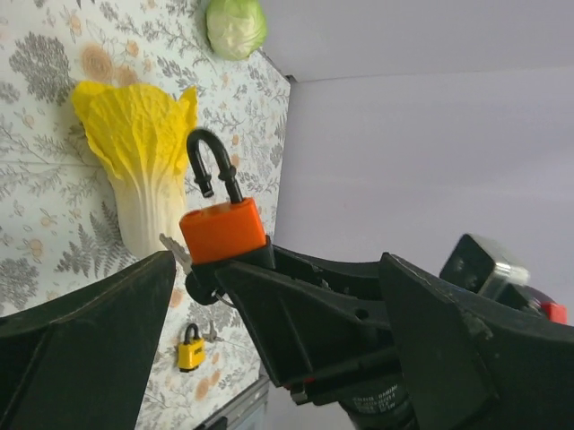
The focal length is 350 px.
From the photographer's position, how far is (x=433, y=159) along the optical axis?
74.5cm

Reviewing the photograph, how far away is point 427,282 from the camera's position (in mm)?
107

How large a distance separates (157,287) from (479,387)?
10.5cm

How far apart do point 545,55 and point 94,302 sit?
0.830 m

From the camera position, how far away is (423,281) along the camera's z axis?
107 mm

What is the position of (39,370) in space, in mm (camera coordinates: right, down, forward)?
(-46, 29, 67)

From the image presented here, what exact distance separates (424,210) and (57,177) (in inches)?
26.15

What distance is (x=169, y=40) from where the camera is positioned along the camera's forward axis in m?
0.468

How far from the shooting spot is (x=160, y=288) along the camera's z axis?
5.22 inches

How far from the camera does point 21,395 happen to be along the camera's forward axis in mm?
63

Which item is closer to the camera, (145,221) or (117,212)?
(145,221)

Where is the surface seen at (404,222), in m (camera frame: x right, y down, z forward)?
(0.271, 0.009, 0.762)

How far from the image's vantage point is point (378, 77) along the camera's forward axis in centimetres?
79.8

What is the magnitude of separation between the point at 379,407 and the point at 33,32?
41.7 cm

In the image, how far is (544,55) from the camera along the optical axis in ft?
2.092

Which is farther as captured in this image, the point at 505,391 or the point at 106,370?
the point at 106,370

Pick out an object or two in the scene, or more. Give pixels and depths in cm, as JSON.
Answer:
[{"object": "padlock", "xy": [222, 230], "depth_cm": 18.2}, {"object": "yellow cabbage", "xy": [139, 152], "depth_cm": 34.1}]

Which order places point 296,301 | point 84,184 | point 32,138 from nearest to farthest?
point 296,301, point 32,138, point 84,184
